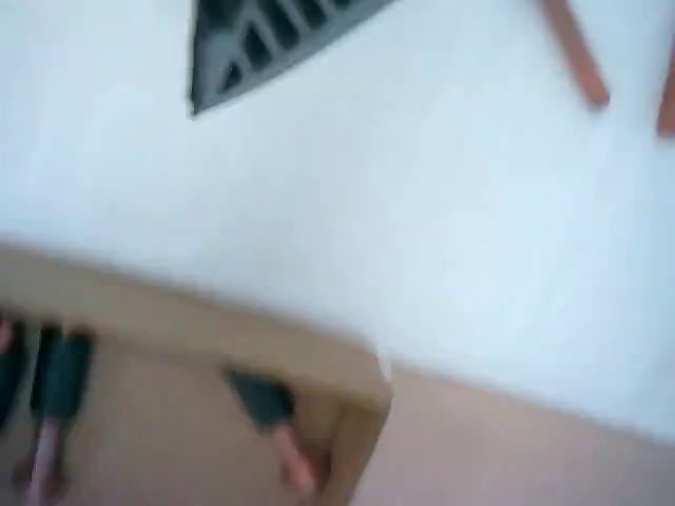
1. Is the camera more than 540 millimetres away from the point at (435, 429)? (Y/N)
N
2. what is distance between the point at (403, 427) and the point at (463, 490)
52 millimetres
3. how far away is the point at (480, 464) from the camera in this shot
307 millimetres
